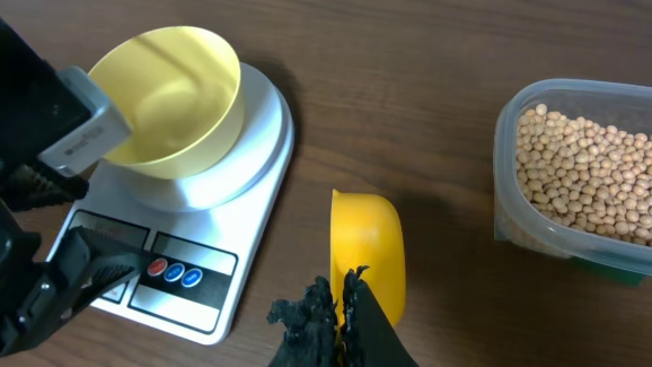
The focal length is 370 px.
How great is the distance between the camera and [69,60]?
391mm

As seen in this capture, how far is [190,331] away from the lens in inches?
9.74

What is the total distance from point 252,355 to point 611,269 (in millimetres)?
258

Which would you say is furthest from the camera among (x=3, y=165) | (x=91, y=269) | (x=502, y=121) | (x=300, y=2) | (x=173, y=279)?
(x=300, y=2)

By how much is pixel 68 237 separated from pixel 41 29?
14.37 inches

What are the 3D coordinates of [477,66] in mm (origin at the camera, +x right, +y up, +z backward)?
(144, 111, -343)

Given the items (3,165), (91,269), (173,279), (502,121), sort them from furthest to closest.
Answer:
(173,279) > (502,121) > (91,269) > (3,165)

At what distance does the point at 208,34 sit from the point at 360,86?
5.60 inches

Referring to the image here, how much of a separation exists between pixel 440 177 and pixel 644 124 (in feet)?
0.455

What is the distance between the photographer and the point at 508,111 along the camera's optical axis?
0.234m

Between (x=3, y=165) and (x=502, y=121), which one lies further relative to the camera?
(x=502, y=121)

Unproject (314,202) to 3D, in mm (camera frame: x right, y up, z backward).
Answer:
(-9, -15, -296)

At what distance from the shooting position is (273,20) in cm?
39.2

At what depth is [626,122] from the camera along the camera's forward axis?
246 millimetres

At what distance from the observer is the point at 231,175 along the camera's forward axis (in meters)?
0.270

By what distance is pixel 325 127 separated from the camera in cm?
32.6

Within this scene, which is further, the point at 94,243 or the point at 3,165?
the point at 94,243

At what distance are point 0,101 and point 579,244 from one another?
0.972 feet

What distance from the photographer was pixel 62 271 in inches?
7.24

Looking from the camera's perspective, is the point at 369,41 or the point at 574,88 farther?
the point at 369,41

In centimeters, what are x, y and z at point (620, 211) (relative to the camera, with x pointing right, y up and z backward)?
(17.9, -1.7, -21.9)

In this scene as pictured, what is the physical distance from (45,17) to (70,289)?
40.0 cm

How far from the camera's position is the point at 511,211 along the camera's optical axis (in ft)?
0.691
